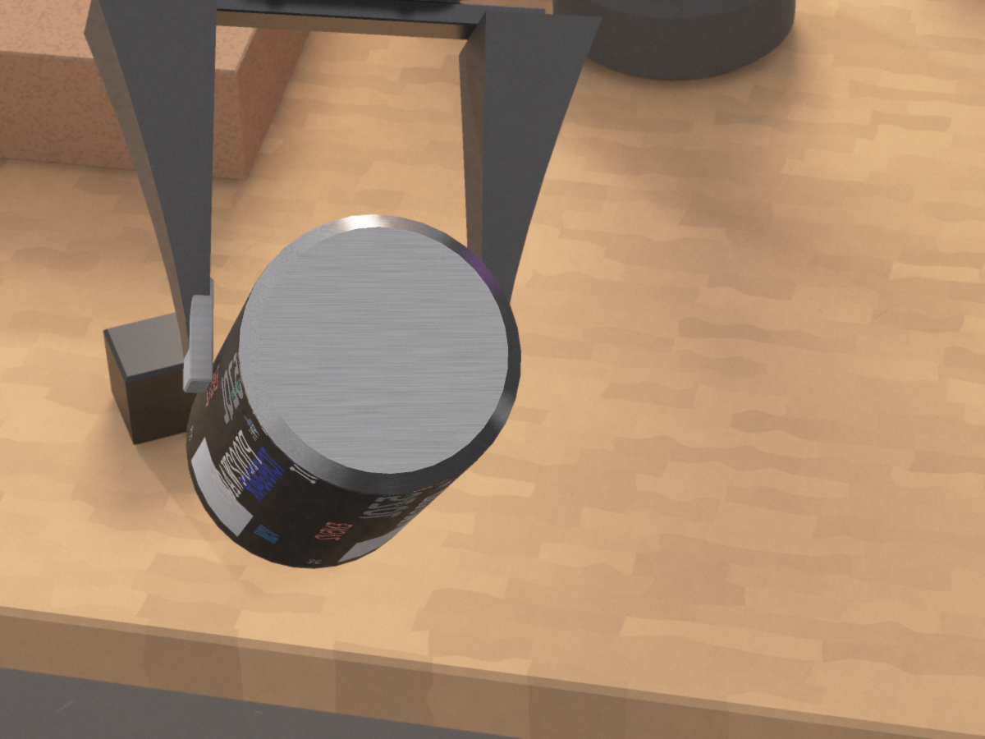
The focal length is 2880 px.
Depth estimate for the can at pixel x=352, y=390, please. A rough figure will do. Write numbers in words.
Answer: Sixty-six centimetres.
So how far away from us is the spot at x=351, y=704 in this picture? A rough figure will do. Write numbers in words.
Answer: Eighty-nine centimetres.
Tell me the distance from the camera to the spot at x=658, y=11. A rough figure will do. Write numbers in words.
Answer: One hundred nine centimetres.
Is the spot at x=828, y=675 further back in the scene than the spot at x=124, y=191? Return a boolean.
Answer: False
